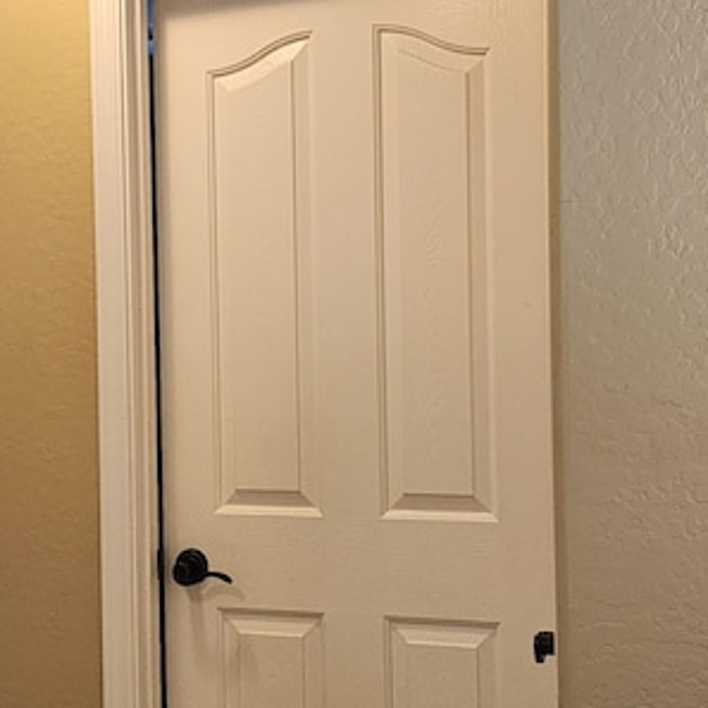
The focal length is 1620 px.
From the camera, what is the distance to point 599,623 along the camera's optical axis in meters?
1.86

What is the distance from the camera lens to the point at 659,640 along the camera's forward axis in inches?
72.8

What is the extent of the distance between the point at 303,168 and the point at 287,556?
0.71m

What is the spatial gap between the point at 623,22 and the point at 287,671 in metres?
1.55

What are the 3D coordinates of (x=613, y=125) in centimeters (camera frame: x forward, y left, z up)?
(183, -29, 25)

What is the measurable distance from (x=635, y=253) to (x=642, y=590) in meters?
0.38

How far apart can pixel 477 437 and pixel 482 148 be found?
1.67 ft

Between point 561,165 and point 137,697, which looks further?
point 137,697

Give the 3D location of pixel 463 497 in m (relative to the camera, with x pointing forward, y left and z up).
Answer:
(2.90, -0.19, -0.25)

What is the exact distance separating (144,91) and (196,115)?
0.11 meters

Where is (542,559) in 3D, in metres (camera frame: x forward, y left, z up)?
(2.86, -0.33, -0.36)

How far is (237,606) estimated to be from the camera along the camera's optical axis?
118 inches

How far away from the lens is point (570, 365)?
6.06ft

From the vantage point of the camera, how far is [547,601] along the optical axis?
2860 mm

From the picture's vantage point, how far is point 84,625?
297cm

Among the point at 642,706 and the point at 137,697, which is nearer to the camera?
the point at 642,706

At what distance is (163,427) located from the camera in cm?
303

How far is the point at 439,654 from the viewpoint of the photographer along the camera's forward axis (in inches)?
115

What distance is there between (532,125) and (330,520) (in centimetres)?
79

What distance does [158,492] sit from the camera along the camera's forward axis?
9.90 ft
